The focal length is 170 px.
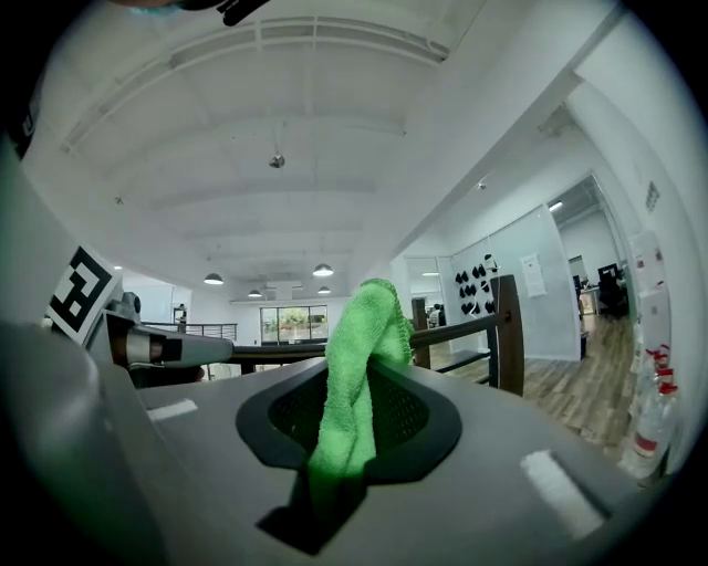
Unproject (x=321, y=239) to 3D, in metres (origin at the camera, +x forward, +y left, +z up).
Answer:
(4.904, 1.037, 1.148)

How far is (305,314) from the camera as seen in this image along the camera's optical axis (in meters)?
6.597

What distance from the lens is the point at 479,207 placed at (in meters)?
2.849

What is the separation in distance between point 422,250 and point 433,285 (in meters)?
0.902

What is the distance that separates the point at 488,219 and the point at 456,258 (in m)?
1.256

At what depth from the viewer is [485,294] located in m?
2.965

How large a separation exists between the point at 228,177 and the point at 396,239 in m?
3.308

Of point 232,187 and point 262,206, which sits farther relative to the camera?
point 262,206

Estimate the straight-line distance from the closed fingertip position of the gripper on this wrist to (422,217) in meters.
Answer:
2.099

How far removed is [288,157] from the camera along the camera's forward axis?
2.328m

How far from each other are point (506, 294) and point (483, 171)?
1.024 meters

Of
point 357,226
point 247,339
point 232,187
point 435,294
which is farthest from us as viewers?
point 247,339

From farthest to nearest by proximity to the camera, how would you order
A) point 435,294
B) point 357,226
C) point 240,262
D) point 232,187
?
point 240,262
point 357,226
point 435,294
point 232,187

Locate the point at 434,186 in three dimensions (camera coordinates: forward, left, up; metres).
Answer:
(1.576, -0.843, 0.983)

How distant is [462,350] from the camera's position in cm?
334.9

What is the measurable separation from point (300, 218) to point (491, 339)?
166.61 inches

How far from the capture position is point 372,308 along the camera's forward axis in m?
0.103

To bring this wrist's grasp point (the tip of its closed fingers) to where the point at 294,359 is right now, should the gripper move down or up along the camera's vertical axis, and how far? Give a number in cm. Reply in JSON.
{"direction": "down", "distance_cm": 30.0}

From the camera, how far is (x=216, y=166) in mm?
2107

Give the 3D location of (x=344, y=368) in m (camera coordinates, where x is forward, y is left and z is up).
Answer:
(0.089, 0.006, -0.052)

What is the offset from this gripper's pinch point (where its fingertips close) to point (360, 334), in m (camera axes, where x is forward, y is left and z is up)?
(-0.010, -0.010, 0.019)

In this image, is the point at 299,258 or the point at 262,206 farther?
the point at 299,258

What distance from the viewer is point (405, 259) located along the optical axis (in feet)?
12.021

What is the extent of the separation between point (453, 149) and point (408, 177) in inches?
35.06

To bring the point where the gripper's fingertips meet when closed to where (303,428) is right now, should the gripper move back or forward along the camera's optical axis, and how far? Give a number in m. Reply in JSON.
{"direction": "back", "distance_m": 0.031}

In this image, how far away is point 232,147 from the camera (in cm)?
188.8
